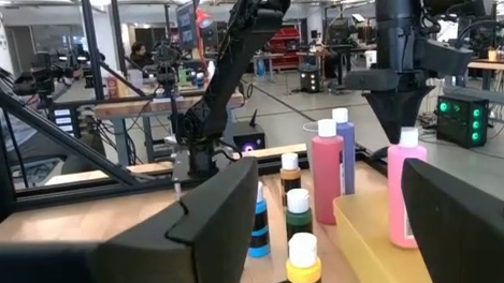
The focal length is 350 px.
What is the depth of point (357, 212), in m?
0.497
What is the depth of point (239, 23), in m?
0.576
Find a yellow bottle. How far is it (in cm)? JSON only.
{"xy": [304, 265], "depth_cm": 32.5}
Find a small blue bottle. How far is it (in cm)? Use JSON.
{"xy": [258, 249], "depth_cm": 47.0}
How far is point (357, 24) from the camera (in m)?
5.425
